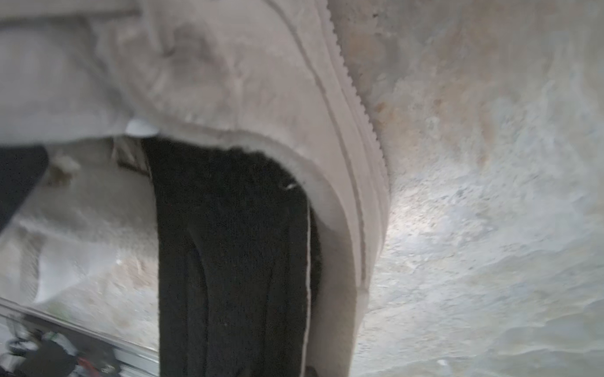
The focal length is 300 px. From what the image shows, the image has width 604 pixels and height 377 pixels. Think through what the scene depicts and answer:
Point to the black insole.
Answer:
(230,275)

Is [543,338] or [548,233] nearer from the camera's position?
[548,233]

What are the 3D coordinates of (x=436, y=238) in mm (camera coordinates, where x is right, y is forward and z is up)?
(78, 183, -29)

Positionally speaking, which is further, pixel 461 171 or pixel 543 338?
pixel 543 338

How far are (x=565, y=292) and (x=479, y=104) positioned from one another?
4.32 inches

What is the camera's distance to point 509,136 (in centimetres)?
15.3

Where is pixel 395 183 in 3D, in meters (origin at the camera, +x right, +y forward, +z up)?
(0.052, 0.178, 0.002)

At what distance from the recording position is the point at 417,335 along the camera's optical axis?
8.39 inches

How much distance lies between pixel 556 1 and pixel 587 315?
151mm

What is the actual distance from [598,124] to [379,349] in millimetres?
180

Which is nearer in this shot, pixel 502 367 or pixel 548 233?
pixel 548 233

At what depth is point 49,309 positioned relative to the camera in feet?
1.315

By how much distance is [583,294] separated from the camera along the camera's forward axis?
0.170m

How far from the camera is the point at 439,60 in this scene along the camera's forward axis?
15.0 cm

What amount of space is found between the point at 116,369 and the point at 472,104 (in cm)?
49.7

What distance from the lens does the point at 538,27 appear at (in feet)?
0.449

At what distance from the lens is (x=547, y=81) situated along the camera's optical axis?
0.467 feet

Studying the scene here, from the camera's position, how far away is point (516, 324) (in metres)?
0.188
